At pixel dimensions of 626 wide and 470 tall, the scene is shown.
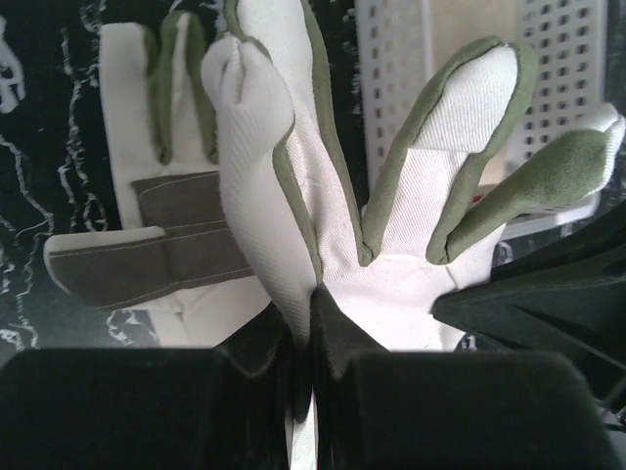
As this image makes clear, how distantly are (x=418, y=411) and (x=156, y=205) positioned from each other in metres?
0.250

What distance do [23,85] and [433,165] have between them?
228mm

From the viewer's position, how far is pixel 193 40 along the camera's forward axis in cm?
25.3

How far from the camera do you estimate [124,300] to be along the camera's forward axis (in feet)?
0.746

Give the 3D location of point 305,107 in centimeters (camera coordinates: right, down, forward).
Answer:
(0.0, -4.4, 12.9)

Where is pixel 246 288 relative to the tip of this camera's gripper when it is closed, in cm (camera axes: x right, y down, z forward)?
(-4.3, 1.9, 13.8)

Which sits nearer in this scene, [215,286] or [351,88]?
[215,286]

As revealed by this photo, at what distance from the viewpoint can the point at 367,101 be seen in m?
0.311

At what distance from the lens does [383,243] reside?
0.155m

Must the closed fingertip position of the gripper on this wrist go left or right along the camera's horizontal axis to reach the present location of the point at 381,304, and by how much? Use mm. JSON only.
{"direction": "right", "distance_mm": 36}

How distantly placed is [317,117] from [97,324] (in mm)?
202

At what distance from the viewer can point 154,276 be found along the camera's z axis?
246 millimetres

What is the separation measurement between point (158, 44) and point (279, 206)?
0.192m

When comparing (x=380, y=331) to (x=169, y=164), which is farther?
(x=169, y=164)

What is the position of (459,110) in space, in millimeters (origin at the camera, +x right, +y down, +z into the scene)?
(48, -40, 119)

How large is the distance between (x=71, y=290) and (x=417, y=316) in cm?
18.2

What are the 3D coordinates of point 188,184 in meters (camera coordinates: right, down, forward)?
(-0.080, -0.037, 0.261)

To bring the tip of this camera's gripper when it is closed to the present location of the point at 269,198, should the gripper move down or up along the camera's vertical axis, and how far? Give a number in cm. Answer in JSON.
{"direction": "up", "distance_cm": 3.1}

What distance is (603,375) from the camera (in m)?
0.163

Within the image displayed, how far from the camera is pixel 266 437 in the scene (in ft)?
0.207

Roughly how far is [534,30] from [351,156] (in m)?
0.229

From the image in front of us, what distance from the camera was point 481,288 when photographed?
0.183 meters

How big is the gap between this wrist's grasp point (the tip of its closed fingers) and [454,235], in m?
0.068

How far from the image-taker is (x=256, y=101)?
10.2 centimetres

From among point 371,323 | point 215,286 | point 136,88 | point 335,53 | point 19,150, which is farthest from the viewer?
point 335,53

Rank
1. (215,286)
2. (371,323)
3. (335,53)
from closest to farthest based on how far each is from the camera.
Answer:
(371,323)
(215,286)
(335,53)
